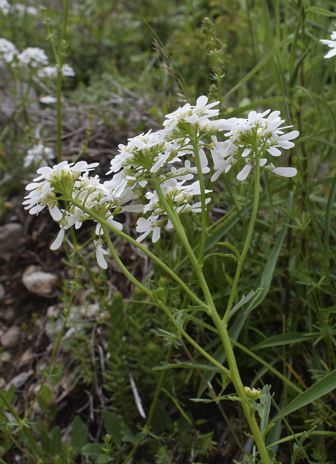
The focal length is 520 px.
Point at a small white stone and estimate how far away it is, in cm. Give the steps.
Position in the image: (39, 281)
Endpoints: (23, 273), (53, 288)
Span in the image = √((53 − 23)² + (288 − 273)²) = 34 px
Actual span ≈ 2.5 cm
Depth = focal length × actual span ÷ span in the image = 520 × 2.5 ÷ 34 = 38.2 cm
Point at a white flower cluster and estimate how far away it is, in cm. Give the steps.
Position in the image: (160, 170)
Endpoints: (31, 213), (297, 131)
Span in the image = √((297 − 31)² + (213 − 131)²) = 278 px
Actual span ≈ 9.6 cm
Depth = focal length × actual span ÷ span in the image = 520 × 9.6 ÷ 278 = 18.0 cm
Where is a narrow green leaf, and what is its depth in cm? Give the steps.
Position in the image: (185, 365)
Endpoints: (153, 367), (222, 371)
Span in the image = √((222 − 153)² + (371 − 367)²) = 69 px
Actual span ≈ 2.2 cm
Depth = focal length × actual span ÷ span in the image = 520 × 2.2 ÷ 69 = 16.6 cm
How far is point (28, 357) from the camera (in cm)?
36.1
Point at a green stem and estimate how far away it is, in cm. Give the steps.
Position in the image: (247, 236)
Endpoints: (225, 323), (256, 147)
Span in the image = √((256 − 225)² + (323 − 147)²) = 179 px
Actual span ≈ 5.9 cm
Depth = focal length × actual span ÷ span in the image = 520 × 5.9 ÷ 179 = 17.1 cm
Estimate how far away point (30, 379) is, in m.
0.34
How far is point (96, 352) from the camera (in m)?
0.34
